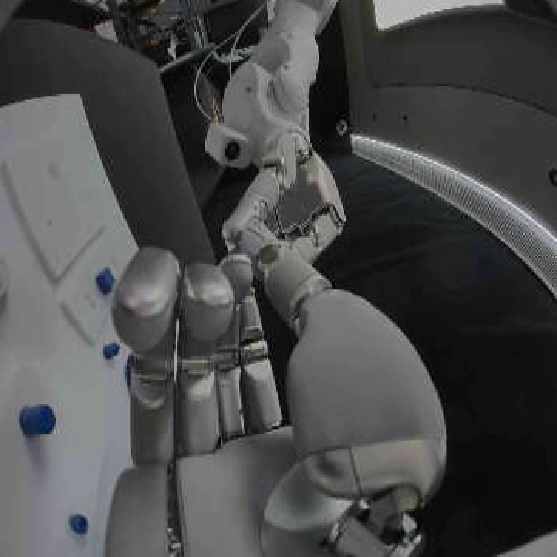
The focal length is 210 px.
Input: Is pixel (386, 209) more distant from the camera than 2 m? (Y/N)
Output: N.
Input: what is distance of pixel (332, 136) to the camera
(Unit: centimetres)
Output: Estimated at 283.5 cm.
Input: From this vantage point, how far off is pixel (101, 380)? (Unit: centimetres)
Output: Approximately 16.4 cm.
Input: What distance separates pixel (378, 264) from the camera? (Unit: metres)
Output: It's about 1.116 m away.
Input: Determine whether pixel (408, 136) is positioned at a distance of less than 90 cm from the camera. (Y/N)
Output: N.
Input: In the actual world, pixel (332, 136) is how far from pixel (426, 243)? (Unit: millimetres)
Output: My estimate is 2275 mm.
